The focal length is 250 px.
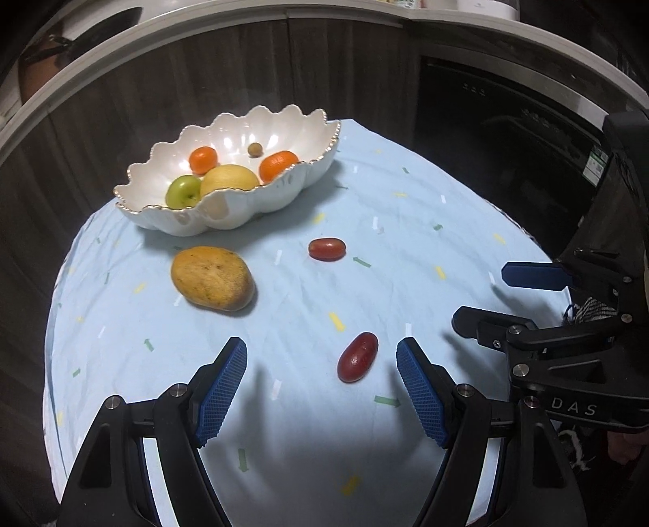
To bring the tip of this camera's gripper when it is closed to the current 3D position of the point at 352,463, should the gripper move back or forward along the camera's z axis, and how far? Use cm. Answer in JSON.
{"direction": "back", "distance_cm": 2.2}

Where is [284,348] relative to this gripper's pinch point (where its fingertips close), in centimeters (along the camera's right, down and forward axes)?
(-2.4, 1.3, 2.6)

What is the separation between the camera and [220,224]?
19.6 cm

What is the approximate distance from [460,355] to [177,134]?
2.070ft

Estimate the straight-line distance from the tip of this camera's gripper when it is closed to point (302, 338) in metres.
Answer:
0.034

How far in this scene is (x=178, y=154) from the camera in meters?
0.302

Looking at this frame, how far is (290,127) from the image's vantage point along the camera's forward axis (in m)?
0.321

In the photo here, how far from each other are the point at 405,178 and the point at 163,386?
0.321 meters

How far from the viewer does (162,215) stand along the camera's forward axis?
167mm

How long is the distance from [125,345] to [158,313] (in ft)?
0.143

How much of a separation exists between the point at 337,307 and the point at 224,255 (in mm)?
92

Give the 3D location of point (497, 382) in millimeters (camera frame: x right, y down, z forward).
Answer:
(117, 71, 125)

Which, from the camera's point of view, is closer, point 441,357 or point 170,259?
point 441,357

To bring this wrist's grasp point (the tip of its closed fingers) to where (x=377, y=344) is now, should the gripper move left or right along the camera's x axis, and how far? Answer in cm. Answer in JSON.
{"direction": "right", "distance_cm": 3.4}

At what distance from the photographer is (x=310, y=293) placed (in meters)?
0.184

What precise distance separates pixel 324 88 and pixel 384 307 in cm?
61.0

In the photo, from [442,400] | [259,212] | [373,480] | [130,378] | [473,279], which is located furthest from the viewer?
[259,212]

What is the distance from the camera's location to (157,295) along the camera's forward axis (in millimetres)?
189

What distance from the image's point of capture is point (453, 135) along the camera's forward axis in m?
0.569

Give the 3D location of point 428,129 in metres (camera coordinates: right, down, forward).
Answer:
(0.336, -0.460, 0.633)

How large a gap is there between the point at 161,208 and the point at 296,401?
0.557ft

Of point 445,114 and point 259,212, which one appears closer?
point 259,212

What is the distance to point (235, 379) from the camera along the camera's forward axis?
9.9 cm

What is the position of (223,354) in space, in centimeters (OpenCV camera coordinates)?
(-4.2, 3.3, 9.6)

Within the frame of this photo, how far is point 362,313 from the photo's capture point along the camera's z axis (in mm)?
171

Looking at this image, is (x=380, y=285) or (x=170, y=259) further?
(x=170, y=259)

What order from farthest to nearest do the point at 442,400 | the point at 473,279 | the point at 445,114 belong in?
the point at 445,114, the point at 473,279, the point at 442,400
